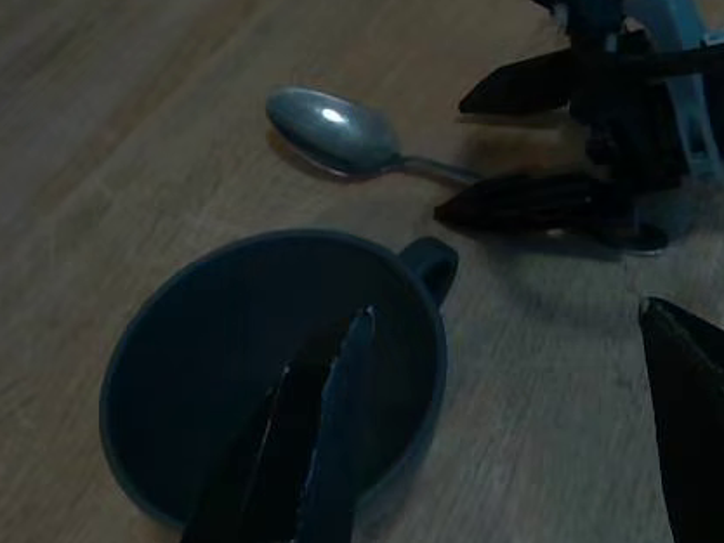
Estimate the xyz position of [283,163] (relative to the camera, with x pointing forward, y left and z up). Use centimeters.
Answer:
(34.1, 3.6, 5.2)

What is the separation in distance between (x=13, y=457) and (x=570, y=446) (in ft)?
0.634

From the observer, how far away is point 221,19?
42.2cm

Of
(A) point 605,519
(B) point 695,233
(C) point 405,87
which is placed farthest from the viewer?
(C) point 405,87

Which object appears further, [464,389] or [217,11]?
[217,11]

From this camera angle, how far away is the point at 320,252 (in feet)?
0.748

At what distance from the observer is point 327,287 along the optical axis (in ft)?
0.757

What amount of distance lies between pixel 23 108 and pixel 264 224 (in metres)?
0.168

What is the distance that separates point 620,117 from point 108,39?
1.037ft

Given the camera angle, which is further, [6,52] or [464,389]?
[6,52]

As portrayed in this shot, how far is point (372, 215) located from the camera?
0.313 m

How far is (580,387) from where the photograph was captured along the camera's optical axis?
24.6 cm

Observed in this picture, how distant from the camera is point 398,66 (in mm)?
374

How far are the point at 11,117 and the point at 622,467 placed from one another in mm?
345

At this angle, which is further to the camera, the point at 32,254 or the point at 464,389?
the point at 32,254

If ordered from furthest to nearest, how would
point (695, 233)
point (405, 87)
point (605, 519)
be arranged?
point (405, 87) > point (695, 233) > point (605, 519)

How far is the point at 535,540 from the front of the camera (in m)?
0.218

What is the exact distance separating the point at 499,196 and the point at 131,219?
166mm

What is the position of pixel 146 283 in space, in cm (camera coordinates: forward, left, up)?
(30.7, 8.8, -0.4)

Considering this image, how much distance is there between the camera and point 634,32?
214 millimetres

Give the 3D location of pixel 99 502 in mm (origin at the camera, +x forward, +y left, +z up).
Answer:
(250, 86, -76)

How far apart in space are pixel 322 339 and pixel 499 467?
0.525ft

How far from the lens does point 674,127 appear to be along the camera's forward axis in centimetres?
23.0
